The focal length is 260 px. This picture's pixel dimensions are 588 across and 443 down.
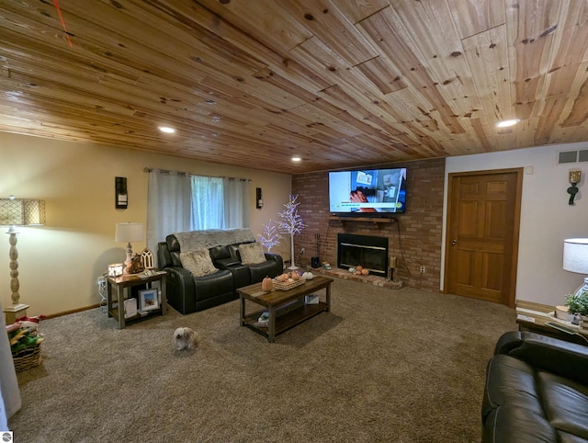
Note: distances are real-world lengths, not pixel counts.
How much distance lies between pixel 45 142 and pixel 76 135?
50 centimetres

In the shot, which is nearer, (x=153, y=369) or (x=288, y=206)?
(x=153, y=369)

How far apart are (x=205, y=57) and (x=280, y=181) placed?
15.5 feet

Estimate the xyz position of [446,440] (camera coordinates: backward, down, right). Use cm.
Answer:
(-155, 133, 93)

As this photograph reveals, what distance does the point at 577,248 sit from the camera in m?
2.23

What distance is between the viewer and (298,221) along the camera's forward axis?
20.4 feet

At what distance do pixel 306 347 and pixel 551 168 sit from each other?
3.93 m

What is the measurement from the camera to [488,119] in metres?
2.34

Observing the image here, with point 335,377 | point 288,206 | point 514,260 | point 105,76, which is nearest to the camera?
point 105,76

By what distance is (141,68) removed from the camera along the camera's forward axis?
1.48 m

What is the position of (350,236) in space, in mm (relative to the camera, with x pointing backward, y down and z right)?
(-5418, 322, 1199)

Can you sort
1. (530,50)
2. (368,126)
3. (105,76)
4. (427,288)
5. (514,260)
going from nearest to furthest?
(530,50), (105,76), (368,126), (514,260), (427,288)

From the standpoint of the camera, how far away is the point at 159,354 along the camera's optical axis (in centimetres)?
245

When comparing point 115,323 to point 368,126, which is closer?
point 368,126

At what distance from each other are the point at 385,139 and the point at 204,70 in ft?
7.32

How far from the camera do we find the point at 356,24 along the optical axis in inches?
44.7

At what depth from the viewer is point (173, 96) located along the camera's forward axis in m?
1.86

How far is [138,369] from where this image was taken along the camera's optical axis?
7.25 ft

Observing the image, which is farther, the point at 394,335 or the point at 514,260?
the point at 514,260

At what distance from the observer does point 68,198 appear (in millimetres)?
3307

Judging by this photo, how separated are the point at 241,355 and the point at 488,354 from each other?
2.39 m

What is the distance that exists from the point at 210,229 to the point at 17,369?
9.43ft

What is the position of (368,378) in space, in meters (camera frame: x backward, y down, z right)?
(-2.12, 1.30, 0.62)
